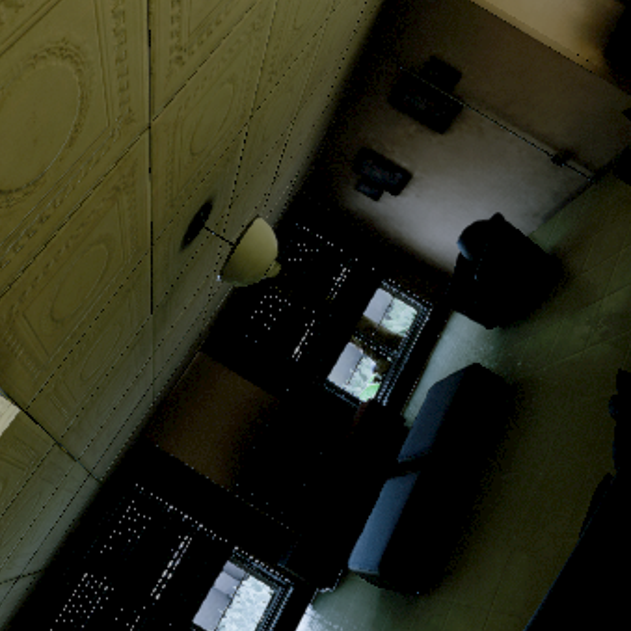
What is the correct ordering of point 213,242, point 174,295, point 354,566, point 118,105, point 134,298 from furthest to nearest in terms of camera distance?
point 354,566 → point 213,242 → point 174,295 → point 134,298 → point 118,105

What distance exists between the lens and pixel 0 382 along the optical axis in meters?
2.14

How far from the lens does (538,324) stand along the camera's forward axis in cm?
571

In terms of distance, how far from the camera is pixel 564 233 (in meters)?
6.49

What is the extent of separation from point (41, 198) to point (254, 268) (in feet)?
6.24

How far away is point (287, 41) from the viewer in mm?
3230

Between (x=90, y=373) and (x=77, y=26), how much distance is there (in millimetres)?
2276

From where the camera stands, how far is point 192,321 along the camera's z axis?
5.85 meters

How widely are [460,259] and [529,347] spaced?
154 centimetres

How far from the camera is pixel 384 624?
503 centimetres

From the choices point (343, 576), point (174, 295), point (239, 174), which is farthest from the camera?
point (343, 576)

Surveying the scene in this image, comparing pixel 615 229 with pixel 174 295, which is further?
pixel 615 229

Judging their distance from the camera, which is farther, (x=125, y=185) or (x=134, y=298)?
(x=134, y=298)

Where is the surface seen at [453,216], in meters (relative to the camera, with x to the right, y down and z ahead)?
(1.78, -1.30, 8.01)

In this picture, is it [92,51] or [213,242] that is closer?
[92,51]

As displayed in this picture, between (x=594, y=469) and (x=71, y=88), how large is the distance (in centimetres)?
349

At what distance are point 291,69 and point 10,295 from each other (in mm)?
2513

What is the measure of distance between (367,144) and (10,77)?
22.1 feet

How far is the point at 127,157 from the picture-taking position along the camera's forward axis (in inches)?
81.5

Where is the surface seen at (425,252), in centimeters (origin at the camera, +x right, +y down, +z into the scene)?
(158, -93, 892)

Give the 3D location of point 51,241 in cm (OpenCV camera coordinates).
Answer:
(-86, -24, 187)

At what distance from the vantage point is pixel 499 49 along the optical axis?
579cm

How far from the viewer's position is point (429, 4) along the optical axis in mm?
5737
